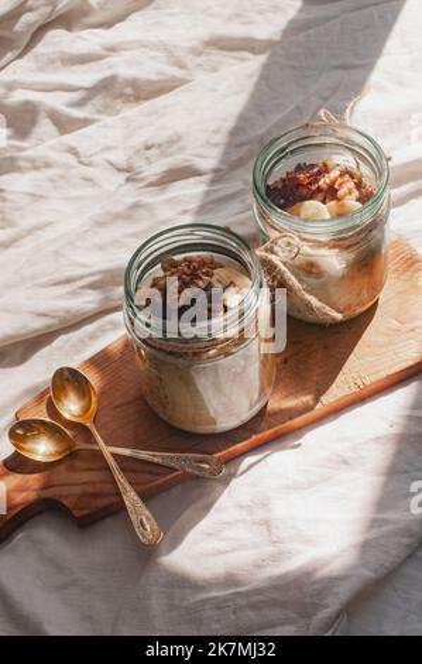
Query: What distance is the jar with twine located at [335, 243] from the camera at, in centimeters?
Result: Around 94 centimeters
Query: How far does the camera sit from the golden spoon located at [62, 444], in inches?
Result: Around 38 inches
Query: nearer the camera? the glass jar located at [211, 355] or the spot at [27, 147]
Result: The glass jar located at [211, 355]
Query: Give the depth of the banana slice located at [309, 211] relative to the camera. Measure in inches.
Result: Around 37 inches
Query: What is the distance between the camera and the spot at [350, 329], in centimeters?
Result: Around 100 centimeters
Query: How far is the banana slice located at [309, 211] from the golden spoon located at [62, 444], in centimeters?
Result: Around 21 centimeters
